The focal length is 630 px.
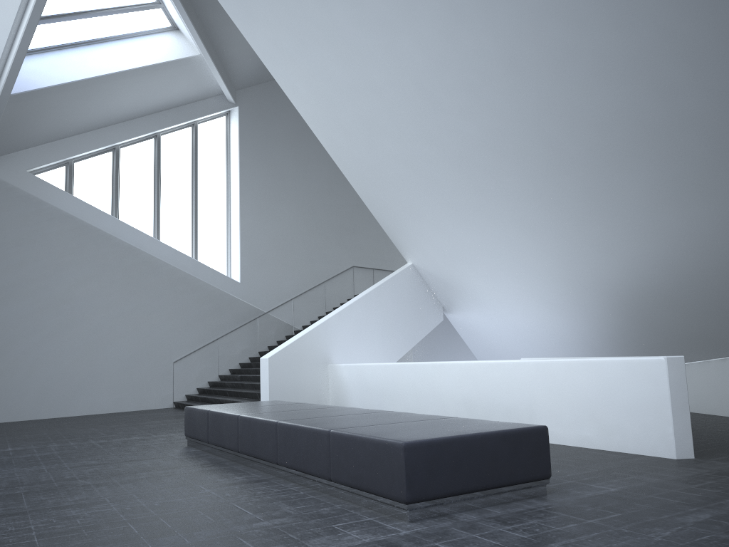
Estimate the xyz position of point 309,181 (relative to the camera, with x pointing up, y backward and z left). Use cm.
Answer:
(332, -2277, 199)

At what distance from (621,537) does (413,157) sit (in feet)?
30.2

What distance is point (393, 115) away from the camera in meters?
11.5

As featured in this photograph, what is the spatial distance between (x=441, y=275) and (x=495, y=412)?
299 inches

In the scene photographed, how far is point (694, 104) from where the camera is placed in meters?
7.06

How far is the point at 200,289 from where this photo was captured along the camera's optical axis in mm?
18943

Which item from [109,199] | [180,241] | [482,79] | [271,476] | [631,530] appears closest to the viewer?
[631,530]

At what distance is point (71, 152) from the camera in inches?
653

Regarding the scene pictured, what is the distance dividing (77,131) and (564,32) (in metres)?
13.6

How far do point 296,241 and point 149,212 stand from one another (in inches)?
206

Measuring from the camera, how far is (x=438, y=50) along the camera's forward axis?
9.22 meters

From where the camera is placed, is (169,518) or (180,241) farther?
(180,241)

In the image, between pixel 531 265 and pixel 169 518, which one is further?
pixel 531 265

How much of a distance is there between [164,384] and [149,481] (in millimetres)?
11769

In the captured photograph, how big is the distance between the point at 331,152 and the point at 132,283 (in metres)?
6.97

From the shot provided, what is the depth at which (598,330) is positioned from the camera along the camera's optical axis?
42.9 ft

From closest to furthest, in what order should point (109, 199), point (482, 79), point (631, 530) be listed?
1. point (631, 530)
2. point (482, 79)
3. point (109, 199)

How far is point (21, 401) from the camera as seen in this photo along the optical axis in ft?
49.2

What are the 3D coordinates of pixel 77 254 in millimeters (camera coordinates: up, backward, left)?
(489, -16378, 7452)

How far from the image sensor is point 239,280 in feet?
65.8

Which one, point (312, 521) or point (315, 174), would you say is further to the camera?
point (315, 174)

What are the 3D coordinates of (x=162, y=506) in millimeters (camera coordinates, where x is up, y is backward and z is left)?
(-1973, -5358, 1713)

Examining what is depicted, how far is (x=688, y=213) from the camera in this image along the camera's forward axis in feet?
28.0
